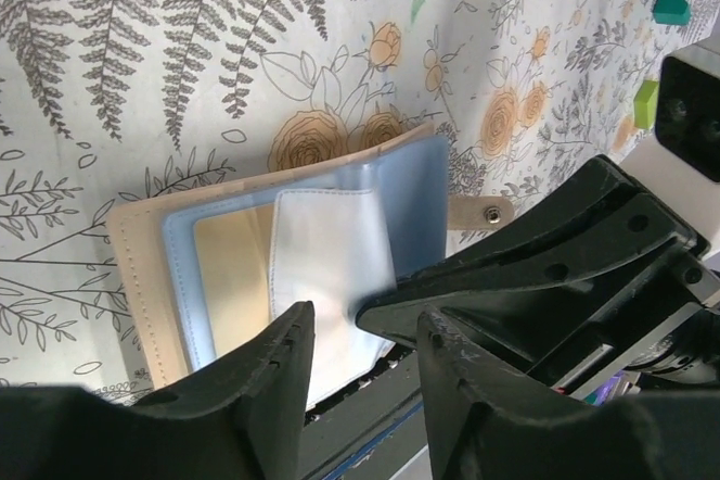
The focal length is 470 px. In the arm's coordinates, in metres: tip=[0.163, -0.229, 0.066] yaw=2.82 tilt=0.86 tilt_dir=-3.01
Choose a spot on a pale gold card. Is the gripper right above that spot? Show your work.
Pale gold card: at (231, 234)
Going straight down, the gripper lands at: (298, 272)
Error right in the picture ≈ -0.019 m
Error up in the picture ≈ 0.019 m
Picture right, in the arm's axes = (cos(yaw), sin(yaw)) = (cos(2.82), sin(2.82)) = (-0.949, 0.316)
Picture up, in the arm's axes = (-sin(yaw), cos(yaw)) = (-0.316, -0.949)
Move = error right × picture right + error up × picture up = -0.019 × (-0.949, 0.316) + 0.019 × (-0.316, -0.949) = (0.012, -0.024) m
Target = tip + move = (0.163, -0.229) + (0.012, -0.024) = (0.175, -0.253) m
Distance to move = √(0.012² + (-0.024)²) = 0.027 m
Lined up (within 0.02 m)? 0.027 ≥ 0.02, so no
